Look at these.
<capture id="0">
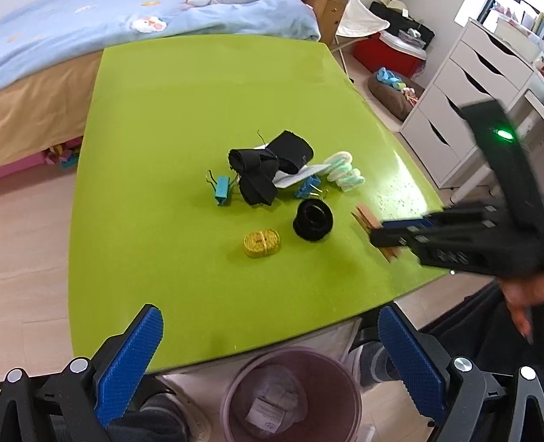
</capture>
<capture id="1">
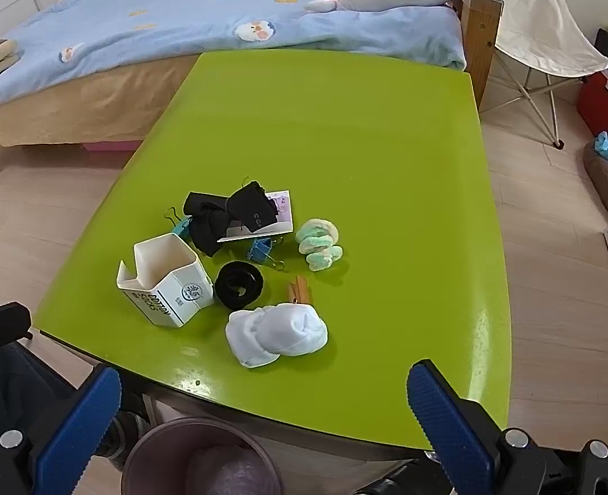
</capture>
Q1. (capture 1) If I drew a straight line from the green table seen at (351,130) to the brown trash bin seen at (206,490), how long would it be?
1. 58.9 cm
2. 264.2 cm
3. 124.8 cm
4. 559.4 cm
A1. 1

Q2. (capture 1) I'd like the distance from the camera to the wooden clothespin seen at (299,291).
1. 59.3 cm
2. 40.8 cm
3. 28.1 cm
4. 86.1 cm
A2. 3

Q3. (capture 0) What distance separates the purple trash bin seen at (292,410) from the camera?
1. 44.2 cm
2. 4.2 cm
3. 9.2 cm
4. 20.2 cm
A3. 1

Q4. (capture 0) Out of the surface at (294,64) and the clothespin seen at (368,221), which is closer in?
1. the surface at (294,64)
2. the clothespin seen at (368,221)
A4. 2

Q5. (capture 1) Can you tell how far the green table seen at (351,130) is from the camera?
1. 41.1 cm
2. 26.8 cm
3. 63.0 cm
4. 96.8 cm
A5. 1

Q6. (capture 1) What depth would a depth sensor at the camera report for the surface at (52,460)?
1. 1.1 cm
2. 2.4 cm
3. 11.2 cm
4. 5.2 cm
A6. 4

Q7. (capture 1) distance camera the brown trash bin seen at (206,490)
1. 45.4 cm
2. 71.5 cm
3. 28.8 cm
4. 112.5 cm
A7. 1

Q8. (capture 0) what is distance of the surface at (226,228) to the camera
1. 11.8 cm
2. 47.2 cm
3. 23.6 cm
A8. 3

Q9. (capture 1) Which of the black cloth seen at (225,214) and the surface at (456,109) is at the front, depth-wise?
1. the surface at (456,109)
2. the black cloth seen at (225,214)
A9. 2

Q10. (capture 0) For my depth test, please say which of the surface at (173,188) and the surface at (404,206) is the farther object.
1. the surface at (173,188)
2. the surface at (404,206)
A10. 2

